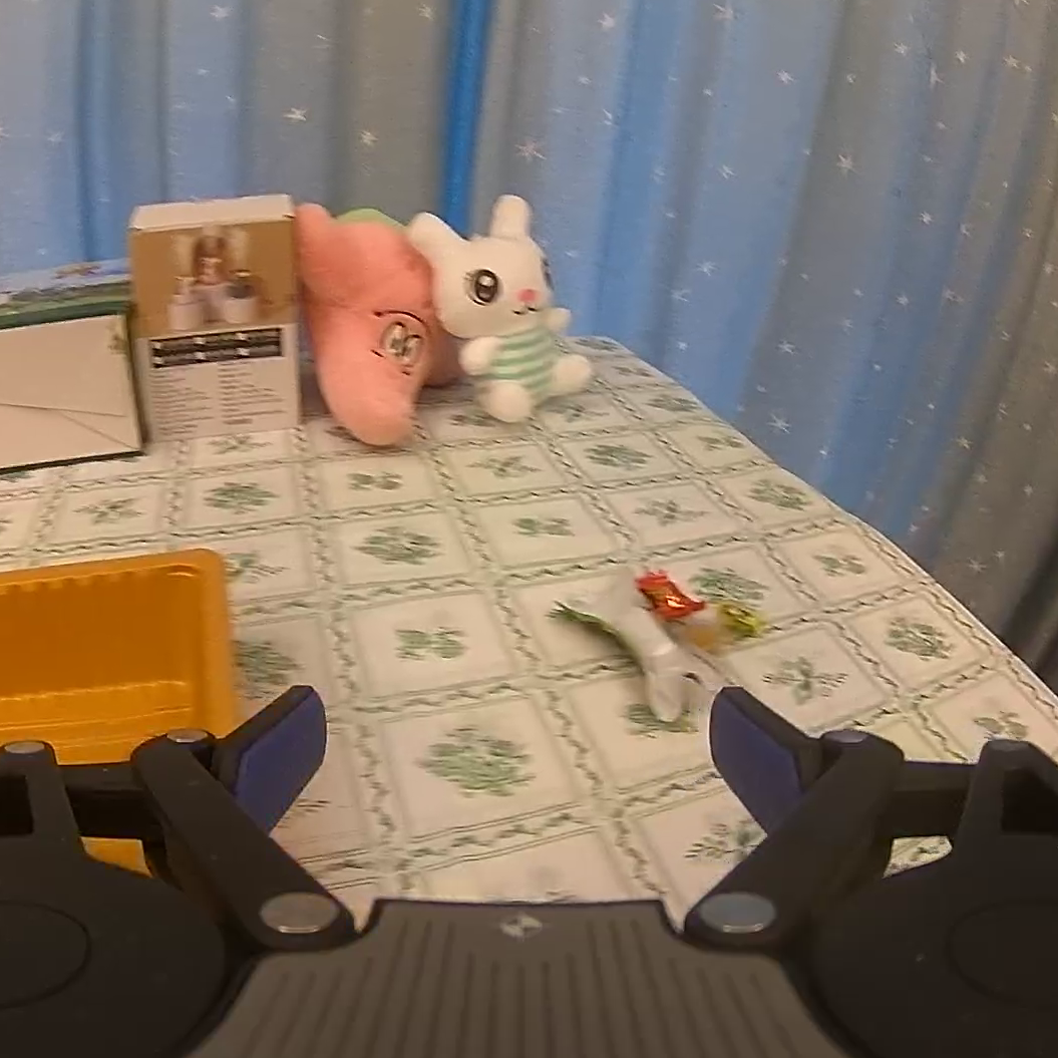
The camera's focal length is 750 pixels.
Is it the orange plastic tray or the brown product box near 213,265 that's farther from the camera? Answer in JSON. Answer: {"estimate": "brown product box"}
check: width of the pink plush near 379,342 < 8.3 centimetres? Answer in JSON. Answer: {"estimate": false}
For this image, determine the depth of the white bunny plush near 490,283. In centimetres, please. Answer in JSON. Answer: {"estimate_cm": 59.6}
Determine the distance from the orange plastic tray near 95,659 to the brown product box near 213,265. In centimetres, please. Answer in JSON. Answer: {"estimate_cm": 32.3}
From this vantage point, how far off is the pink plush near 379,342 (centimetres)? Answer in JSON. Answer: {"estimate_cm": 60.6}
